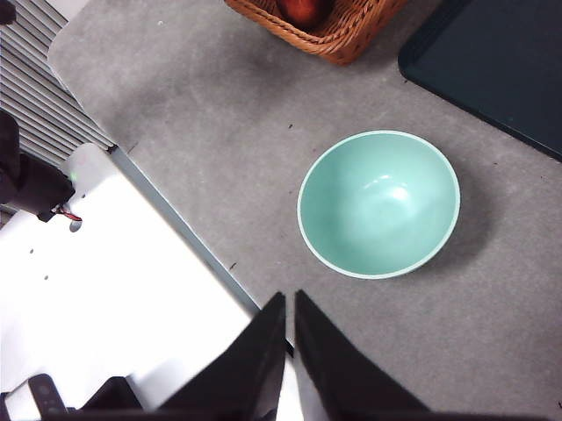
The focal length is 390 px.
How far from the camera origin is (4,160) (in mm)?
410

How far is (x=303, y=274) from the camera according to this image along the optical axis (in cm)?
35.4

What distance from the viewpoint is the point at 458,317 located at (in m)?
0.30

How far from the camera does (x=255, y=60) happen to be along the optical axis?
0.47 meters

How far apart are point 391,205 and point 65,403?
14.61 inches

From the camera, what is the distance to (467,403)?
0.902 ft

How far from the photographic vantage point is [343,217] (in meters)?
0.35

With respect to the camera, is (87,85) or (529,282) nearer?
(529,282)

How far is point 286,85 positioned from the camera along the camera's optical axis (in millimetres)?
436

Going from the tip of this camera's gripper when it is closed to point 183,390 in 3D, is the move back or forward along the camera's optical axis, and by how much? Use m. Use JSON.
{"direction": "back", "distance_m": 0.050}

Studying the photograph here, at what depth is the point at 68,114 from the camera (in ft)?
4.66

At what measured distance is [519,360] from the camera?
273 millimetres

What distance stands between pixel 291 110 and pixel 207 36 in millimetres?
184

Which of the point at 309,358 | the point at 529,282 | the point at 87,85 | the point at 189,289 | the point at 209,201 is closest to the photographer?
the point at 309,358

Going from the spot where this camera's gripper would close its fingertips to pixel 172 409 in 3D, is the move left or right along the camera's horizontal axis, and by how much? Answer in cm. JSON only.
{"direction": "left", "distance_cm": 2.0}

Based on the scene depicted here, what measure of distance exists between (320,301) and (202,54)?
349 mm

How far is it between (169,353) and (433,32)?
39.9 cm

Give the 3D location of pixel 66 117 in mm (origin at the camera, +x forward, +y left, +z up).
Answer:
(1420, 791, 329)

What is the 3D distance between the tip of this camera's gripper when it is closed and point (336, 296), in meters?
0.22

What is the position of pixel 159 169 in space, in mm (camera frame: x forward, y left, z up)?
(460, 149, 46)

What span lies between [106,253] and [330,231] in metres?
0.26

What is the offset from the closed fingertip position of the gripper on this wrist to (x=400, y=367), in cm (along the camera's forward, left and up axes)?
(17.5, -8.4, -8.9)

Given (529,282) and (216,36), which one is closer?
(529,282)

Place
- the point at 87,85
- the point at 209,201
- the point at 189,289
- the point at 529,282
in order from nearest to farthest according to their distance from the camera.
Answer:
the point at 529,282 < the point at 189,289 < the point at 209,201 < the point at 87,85

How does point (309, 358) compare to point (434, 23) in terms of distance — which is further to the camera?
point (434, 23)

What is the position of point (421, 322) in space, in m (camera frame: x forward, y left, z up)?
(0.304, -0.102, -0.087)

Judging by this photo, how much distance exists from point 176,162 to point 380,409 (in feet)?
1.39
